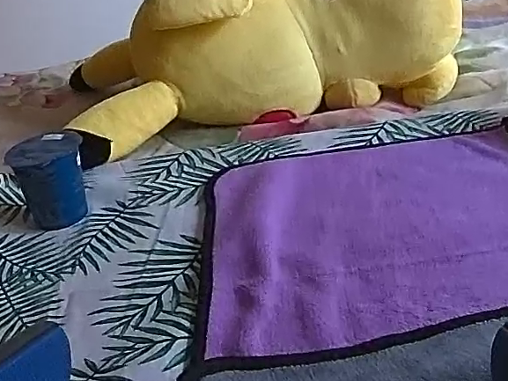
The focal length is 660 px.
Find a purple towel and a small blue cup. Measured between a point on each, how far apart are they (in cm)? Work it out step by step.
Purple towel: at (386, 236), depth ≈ 46.2 cm
Small blue cup: at (51, 179), depth ≈ 50.8 cm
Difference across the image ≈ 26.4 cm
Depth difference = 50.8 - 46.2 = 4.6 cm
Total distance = sqrt(difference across the image^2 + depth difference^2) = sqrt(26.4^2 + 4.6^2) = 26.8 cm
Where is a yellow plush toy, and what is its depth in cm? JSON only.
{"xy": [298, 33], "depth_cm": 70.7}
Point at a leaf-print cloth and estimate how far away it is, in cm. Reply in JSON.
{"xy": [121, 262], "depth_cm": 47.6}
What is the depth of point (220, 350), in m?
0.371
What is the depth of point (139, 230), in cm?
51.5
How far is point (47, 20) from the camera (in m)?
1.710
